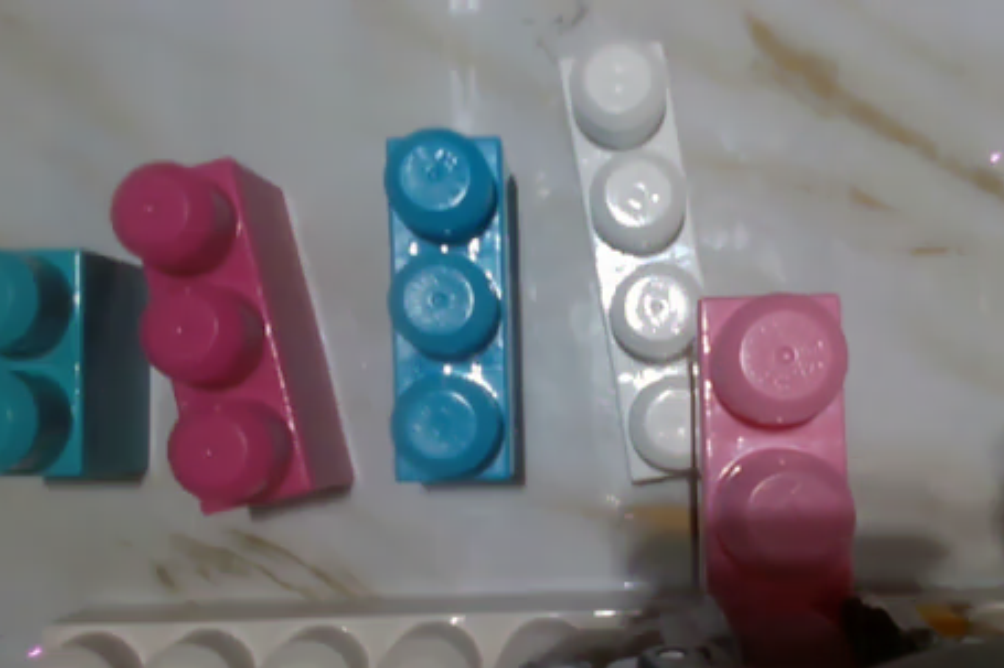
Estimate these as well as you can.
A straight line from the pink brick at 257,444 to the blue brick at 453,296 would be 6.2 cm long.
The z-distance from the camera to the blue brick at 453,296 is 25.2 cm.
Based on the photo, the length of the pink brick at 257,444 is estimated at 9.0 cm.
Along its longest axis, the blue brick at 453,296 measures 8.8 cm.
